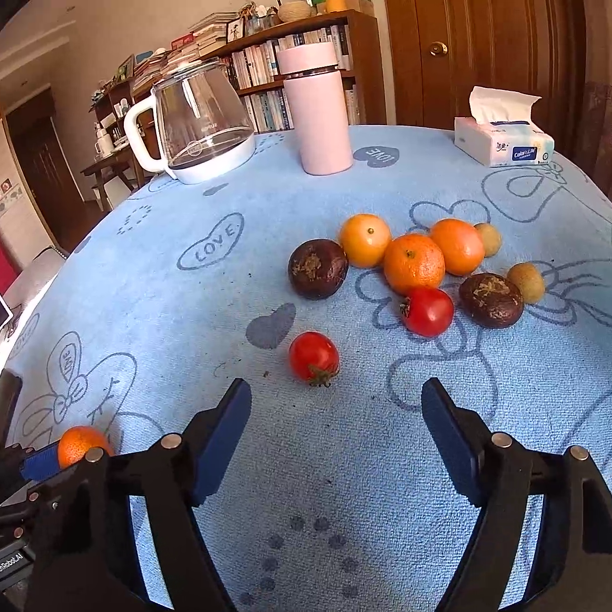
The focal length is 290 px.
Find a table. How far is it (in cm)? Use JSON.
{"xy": [149, 283], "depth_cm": 23.3}
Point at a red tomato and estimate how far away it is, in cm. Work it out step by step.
Pixel: (314, 357)
Endpoints: (292, 340), (333, 376)
Size in the image = sqrt((333 - 292)**2 + (376 - 340)**2) = 55 px
Physical size ~ 2.8 cm
Distance from the camera = focal length * physical size / size in the image = 290 * 2.8 / 55 = 14.8 cm
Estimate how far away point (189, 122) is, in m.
0.32
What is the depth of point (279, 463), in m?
0.13
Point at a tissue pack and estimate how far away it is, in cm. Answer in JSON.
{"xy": [502, 137], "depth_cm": 26.7}
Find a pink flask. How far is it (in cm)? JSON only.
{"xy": [318, 108], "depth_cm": 25.8}
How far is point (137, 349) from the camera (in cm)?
18.4
